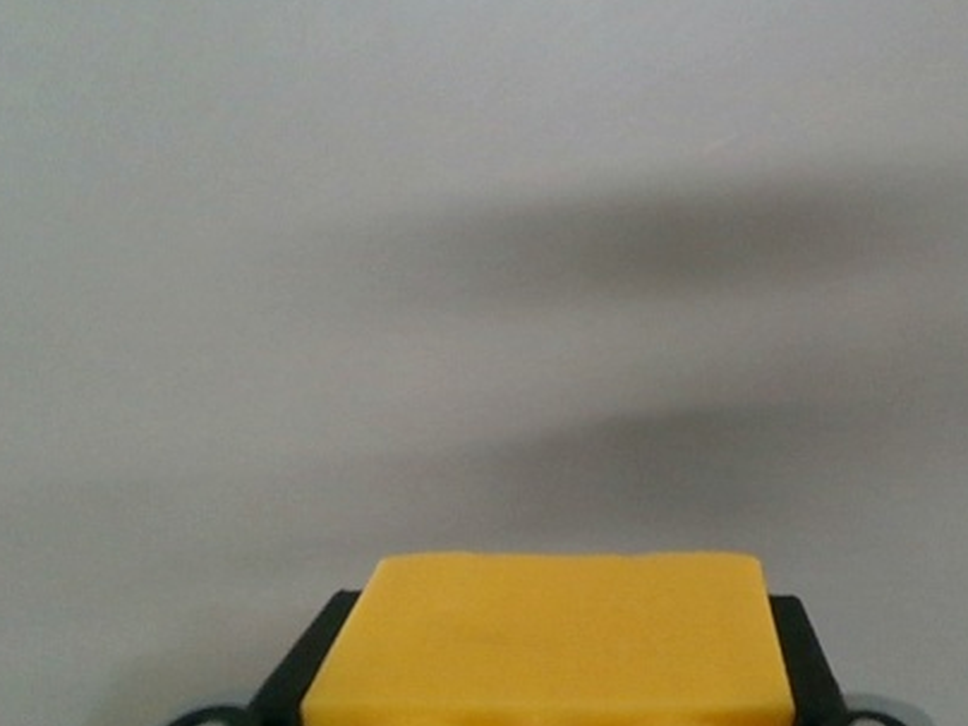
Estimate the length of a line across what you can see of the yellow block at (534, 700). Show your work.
Actual span: about 6.0 cm
Edges: (305, 700), (789, 700)
Span in pixels = 789 - 305 = 484 px
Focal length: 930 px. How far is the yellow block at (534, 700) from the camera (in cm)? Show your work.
Depth = focal length * actual span / span in pixels = 930 * 6.0 / 484 = 11.5 cm
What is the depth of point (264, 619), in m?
0.307
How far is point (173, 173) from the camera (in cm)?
26.5
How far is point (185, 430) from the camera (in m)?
0.288
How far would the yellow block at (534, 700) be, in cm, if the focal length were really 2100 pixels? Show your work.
Depth = focal length * actual span / span in pixels = 2100 * 6.0 / 484 = 26.0 cm
